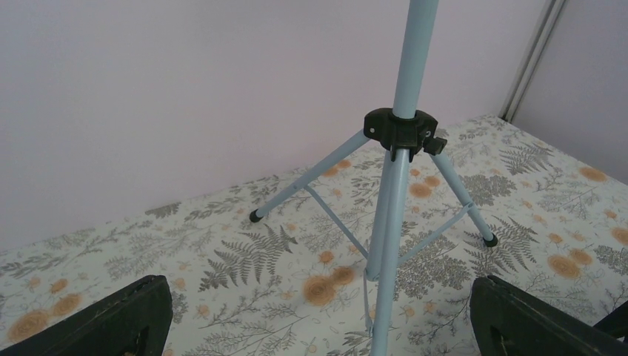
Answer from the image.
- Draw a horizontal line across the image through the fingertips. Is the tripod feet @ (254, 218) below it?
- No.
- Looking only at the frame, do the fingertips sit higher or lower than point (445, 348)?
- In the frame, the fingertips appear higher than point (445, 348).
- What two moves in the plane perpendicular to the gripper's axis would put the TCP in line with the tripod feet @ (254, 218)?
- It's 10.6 centimeters to the left and 21.0 centimeters down.
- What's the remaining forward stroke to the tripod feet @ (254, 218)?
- Estimated 37.3 centimeters.
